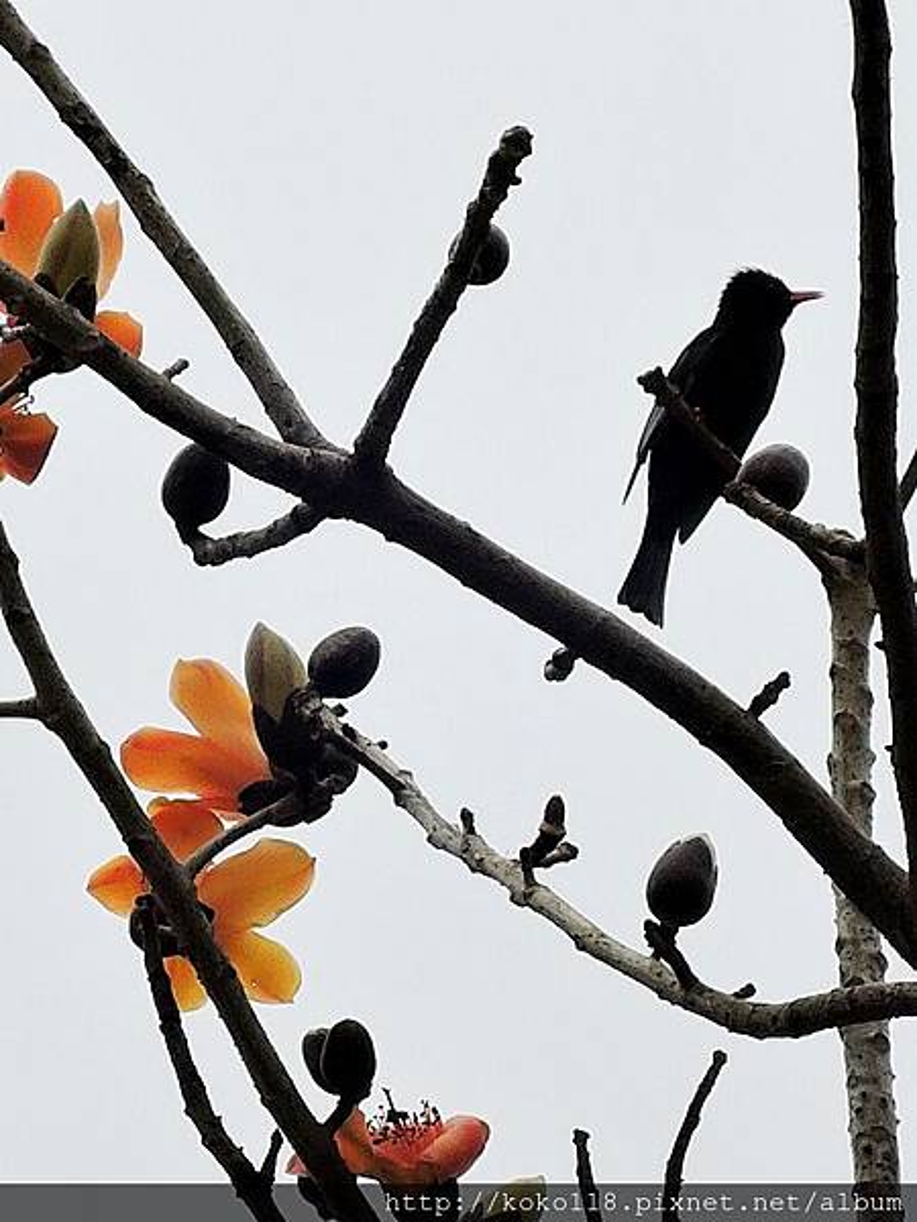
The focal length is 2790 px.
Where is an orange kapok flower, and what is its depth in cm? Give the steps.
Location: (227, 897)
Opposite edges: (151, 819), (300, 974)
Size in pixels = sqrt((300 - 151)**2 + (974 - 819)**2) = 215 px
True size ~ 12.2 cm
Distance from the camera = focal length * true size / size in pixels = 2790 * 12.2 / 215 = 158.3 cm
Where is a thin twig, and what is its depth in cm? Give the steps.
Location: (443, 298)
Opposite edges: (365, 461), (520, 127)
Size in pixels = sqrt((520 - 365)**2 + (461 - 127)**2) = 368 px
True size ~ 18.8 cm
Distance from the camera = focal length * true size / size in pixels = 2790 * 18.8 / 368 = 142.5 cm
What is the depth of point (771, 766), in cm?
147.2
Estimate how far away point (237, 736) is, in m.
1.67
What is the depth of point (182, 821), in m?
1.61
